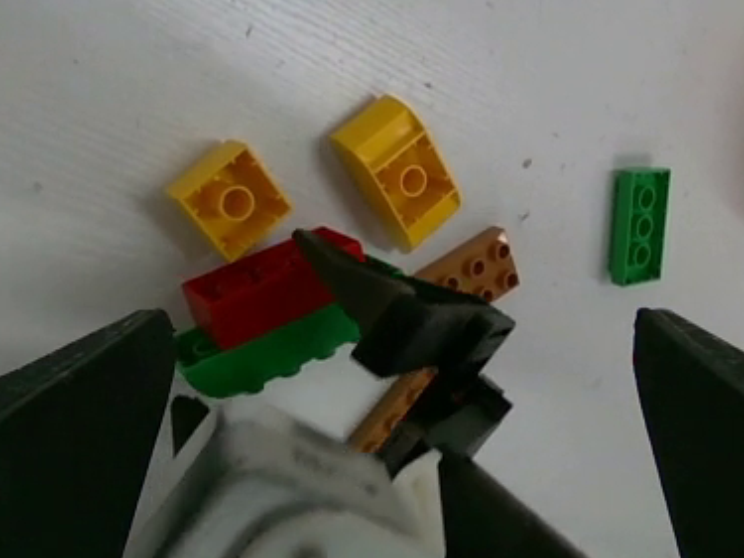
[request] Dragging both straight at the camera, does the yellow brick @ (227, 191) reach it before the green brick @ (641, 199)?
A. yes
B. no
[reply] A
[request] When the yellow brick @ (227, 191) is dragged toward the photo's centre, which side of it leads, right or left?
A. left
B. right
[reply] B
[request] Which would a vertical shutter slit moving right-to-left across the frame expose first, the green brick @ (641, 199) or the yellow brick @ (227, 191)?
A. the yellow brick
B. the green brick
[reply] B
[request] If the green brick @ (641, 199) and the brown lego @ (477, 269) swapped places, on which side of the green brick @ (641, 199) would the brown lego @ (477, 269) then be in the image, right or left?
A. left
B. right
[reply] B
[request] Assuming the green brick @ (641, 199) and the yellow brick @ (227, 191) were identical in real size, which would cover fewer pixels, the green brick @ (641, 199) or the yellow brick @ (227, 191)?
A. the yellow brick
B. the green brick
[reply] B
